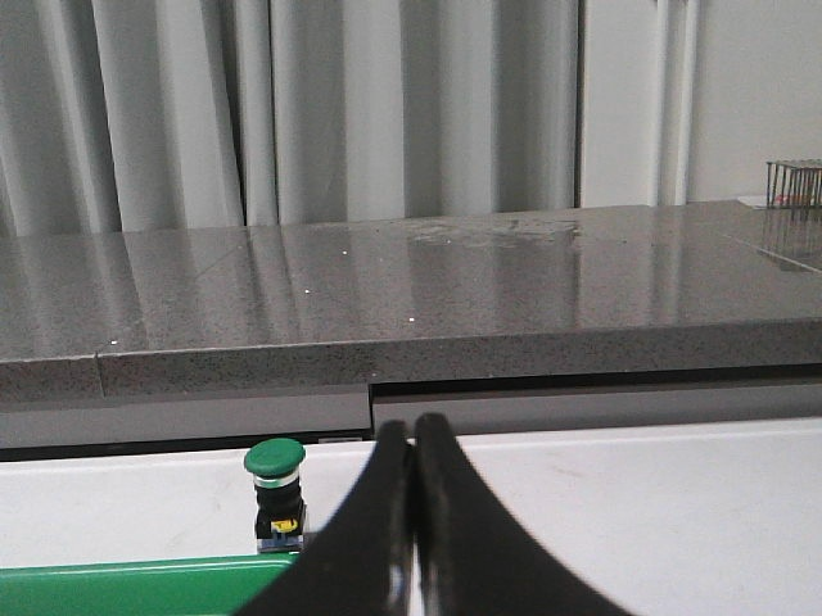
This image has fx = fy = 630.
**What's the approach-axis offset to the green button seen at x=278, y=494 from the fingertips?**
23.0 cm.

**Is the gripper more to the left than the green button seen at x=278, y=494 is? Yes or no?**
No.

